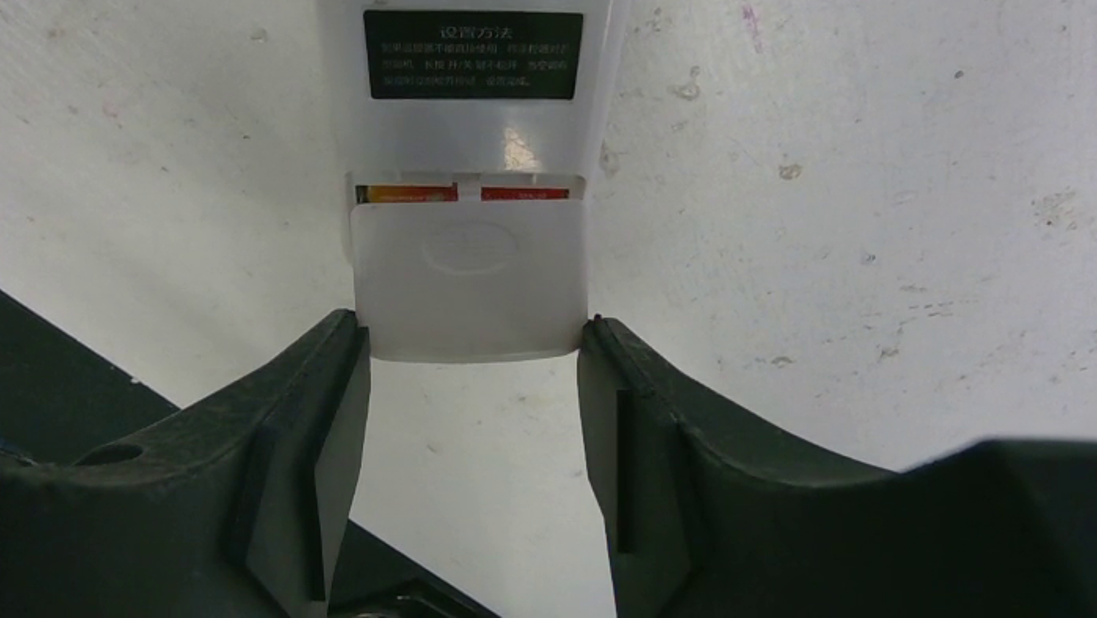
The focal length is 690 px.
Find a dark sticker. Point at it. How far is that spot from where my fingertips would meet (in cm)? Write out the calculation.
Where the fingertips would meet: at (473, 323), depth: about 14.9 cm
Dark sticker: at (443, 52), depth: about 11.7 cm
Ahead = object depth - fingertip depth = 11.7 - 14.9 = -3.2 cm
Right of the fingertips: about -0.4 cm
Down from the fingertips: about -5.0 cm
Straight-line distance = sqrt(ahead^2 + right^2 + down^2) = sqrt((-3.2)^2 + (-0.4)^2 + (-5.0)^2) = 5.9 cm
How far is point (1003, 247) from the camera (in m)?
0.183
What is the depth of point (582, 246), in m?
0.142
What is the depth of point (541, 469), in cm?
25.4
